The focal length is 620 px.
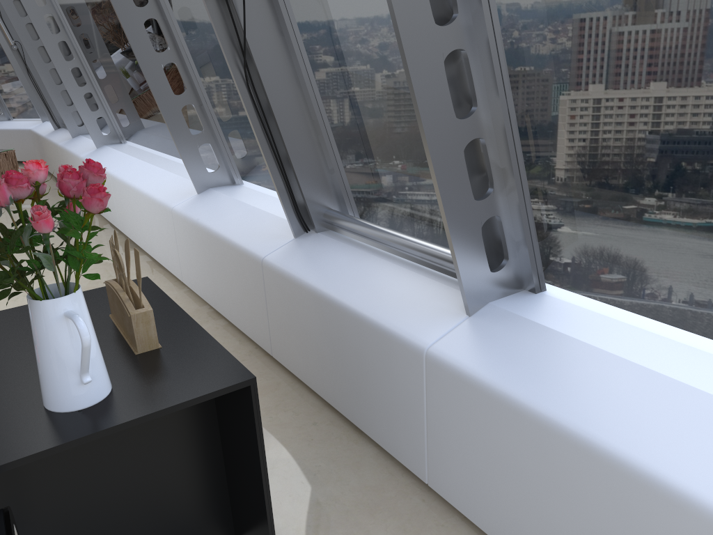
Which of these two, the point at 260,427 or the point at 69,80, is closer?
the point at 260,427

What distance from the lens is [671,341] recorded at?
1.93 meters

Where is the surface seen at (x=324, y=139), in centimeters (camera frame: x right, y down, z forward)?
(-16, -65, 313)

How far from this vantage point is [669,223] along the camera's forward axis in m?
1.74

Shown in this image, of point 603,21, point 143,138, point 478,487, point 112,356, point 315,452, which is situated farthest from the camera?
point 143,138

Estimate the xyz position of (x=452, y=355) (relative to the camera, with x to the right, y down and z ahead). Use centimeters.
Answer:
(33, 30, 211)

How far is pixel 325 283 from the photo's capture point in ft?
9.24

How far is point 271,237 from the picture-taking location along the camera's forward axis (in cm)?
345

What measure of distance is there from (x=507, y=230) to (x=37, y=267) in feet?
5.06

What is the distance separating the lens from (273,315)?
3300mm

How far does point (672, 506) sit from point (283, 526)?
1364 millimetres

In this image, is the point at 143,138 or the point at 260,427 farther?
the point at 143,138

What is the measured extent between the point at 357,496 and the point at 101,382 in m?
1.25

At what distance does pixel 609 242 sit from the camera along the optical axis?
1954 millimetres

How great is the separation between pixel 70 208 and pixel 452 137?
3.78ft

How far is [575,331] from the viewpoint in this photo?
204 cm

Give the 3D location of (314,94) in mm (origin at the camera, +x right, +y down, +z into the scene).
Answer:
(-207, -849, 3030)

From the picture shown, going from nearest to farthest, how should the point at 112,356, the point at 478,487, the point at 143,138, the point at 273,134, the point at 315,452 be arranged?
the point at 112,356 → the point at 478,487 → the point at 315,452 → the point at 273,134 → the point at 143,138

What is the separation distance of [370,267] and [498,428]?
3.52ft

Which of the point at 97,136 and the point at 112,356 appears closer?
the point at 112,356

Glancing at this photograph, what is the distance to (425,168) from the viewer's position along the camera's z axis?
258 centimetres

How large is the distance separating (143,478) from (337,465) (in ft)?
3.12

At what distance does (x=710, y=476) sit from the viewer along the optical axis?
145 cm
